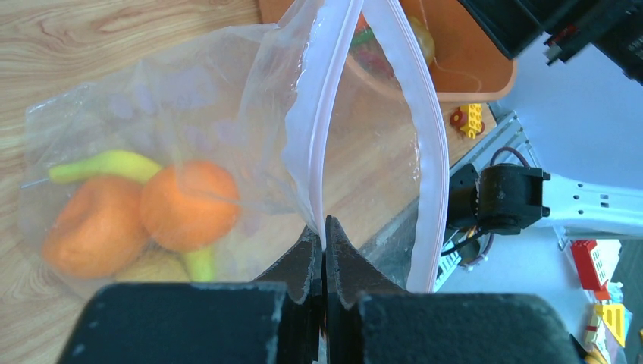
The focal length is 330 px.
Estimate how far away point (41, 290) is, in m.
0.274
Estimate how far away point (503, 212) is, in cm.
40.2
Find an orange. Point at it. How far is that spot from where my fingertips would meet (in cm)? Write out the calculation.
Where the fingertips would meet: pixel (324, 223), depth ≈ 14.9 cm
Orange: pixel (188, 210), depth ≈ 29.6 cm
Forward = object depth − fingertip depth = 29.6 − 14.9 = 14.7 cm
Right of the fingertips ≈ -12.5 cm
Down from the fingertips ≈ 0.6 cm
Straight-line distance = √(forward² + right² + down²) = √(14.7² + (-12.5)² + 0.6²) = 19.3 cm
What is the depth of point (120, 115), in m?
0.323
